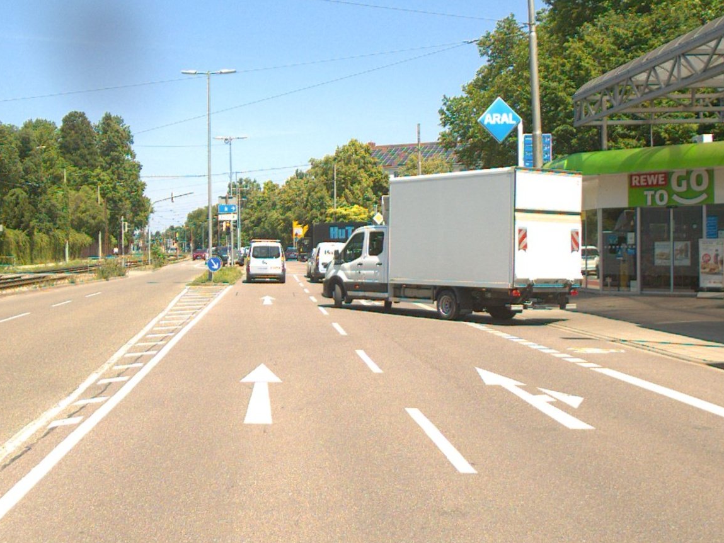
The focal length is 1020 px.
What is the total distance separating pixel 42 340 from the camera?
1727 centimetres

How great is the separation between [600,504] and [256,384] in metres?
6.02

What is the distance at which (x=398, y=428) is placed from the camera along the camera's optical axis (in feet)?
29.5

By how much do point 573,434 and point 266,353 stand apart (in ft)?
24.0

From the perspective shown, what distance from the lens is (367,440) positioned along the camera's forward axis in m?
8.41

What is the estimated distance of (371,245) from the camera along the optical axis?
26995mm

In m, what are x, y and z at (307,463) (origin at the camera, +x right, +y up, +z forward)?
(-0.40, -1.33, 7.42)

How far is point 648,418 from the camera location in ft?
32.9

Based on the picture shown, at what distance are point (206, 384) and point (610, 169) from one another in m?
19.6

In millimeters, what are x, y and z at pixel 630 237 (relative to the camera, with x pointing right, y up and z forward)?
(7723, 955, 30010)

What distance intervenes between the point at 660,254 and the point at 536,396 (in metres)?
22.4

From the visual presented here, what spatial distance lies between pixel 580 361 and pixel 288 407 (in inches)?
242

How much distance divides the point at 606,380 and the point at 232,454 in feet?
21.5

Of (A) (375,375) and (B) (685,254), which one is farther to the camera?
(B) (685,254)

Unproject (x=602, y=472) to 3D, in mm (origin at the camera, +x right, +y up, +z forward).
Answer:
(1719, -1371, 7488)

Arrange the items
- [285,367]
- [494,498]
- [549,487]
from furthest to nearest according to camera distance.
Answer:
[285,367] > [549,487] > [494,498]

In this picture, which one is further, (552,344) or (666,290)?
(666,290)

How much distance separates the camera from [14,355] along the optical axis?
1487cm

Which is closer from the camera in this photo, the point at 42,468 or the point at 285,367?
the point at 42,468

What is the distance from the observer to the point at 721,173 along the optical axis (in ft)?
92.6

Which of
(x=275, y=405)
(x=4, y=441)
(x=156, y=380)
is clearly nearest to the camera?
(x=4, y=441)

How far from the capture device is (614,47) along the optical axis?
51617 mm

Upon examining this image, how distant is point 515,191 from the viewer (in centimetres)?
2260
